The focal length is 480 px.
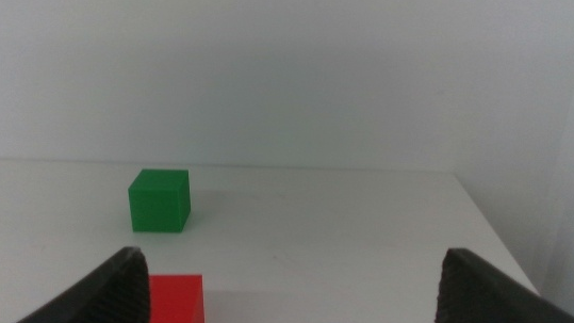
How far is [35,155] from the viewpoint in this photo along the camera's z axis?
2.130 feet

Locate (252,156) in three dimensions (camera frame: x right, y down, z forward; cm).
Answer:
(-4.6, -0.7, 65.0)

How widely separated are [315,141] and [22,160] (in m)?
0.405

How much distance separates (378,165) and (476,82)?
0.160 m

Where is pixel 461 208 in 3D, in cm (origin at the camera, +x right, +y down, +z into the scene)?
(20.2, 5.4, 57.2)

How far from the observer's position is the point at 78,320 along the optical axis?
0.261 ft

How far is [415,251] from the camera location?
479 millimetres

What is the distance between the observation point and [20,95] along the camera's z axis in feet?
2.019

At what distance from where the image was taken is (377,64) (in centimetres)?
60.7

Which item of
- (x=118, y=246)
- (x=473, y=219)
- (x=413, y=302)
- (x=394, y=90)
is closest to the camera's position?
(x=413, y=302)

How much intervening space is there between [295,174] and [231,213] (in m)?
0.136

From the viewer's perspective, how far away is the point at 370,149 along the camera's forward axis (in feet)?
2.134

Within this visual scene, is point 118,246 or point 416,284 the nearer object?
point 416,284

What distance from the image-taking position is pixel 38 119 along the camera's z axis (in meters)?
0.629

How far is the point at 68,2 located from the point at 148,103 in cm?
15.1

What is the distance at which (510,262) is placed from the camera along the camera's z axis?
0.471 m

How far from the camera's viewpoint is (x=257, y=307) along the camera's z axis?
39.2cm

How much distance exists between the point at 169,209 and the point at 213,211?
6.6 centimetres

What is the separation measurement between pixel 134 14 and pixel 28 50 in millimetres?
147

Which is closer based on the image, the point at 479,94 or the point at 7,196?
the point at 7,196

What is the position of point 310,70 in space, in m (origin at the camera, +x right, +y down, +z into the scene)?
(0.030, -0.115, 0.608)

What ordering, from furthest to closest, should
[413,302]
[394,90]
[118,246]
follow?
[394,90]
[118,246]
[413,302]

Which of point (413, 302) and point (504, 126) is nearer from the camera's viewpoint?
point (413, 302)
